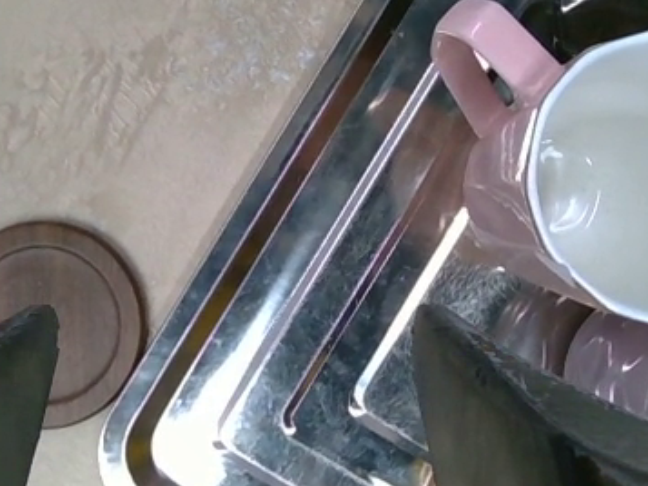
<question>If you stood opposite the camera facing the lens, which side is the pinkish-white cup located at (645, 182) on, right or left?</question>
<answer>left</answer>
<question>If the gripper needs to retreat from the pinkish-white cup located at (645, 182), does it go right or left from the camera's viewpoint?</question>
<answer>left</answer>
